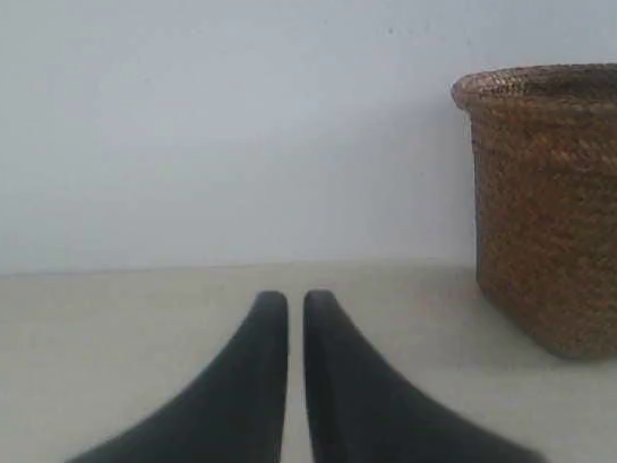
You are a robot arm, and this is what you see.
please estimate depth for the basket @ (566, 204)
I'd estimate 46.6 cm.
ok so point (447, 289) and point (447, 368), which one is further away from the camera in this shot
Point (447, 289) is the farther one.
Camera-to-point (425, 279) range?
Close to 67.3 cm.
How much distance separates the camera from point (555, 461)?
Roughly 40.7 cm from the viewpoint.
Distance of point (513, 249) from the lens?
Depth: 53.0 cm.
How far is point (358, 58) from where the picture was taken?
Close to 62.0 cm.
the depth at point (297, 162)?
Somewhere near 66.8 cm.
